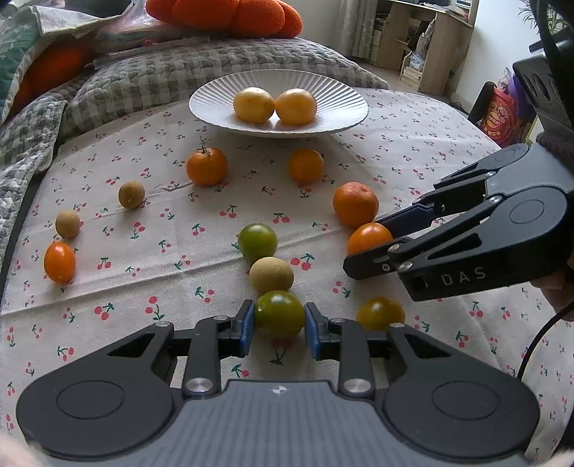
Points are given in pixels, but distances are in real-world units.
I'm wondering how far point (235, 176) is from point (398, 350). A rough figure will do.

around 9 in

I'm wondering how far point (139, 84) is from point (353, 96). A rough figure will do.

around 12 in

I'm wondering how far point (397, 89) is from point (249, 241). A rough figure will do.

around 77 in

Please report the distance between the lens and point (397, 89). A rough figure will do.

around 61 in

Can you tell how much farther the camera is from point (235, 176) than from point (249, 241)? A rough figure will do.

around 3 in

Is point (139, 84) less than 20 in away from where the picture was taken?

yes

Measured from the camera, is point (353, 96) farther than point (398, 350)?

yes

